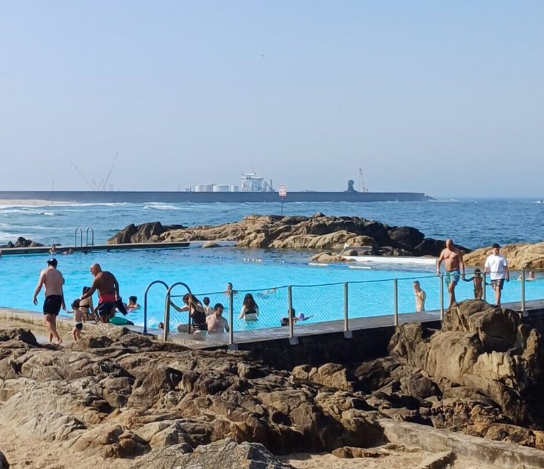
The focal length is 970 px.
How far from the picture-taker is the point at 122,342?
42.0 ft

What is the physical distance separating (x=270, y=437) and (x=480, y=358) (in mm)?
6627

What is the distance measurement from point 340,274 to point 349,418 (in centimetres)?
2545

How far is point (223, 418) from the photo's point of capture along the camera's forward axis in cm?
919

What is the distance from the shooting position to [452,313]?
16803mm

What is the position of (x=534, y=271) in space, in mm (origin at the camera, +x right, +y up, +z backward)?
(8785, -1266, -32513)

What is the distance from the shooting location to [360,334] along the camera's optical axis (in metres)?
16.5

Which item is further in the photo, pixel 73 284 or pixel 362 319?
pixel 73 284

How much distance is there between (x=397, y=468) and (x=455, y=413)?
4305mm

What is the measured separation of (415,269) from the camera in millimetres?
37916

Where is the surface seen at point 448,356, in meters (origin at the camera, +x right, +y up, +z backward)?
(2.81, -1.94, -15.38)

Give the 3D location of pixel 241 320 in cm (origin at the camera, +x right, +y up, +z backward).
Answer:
(-53, -152, -1708)

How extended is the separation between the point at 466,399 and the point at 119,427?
7.18m

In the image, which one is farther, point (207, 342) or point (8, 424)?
point (207, 342)

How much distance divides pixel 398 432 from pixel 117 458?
3.74 metres

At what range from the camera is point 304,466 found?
348 inches

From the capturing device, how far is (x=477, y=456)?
9.70 metres

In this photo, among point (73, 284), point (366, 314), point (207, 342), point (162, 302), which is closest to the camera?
point (207, 342)

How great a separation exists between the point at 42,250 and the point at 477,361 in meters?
29.3

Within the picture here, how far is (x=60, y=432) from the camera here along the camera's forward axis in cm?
870

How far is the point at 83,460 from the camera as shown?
7.91 m

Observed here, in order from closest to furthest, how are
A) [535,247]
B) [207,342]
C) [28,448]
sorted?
[28,448], [207,342], [535,247]

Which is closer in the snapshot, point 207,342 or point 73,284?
point 207,342
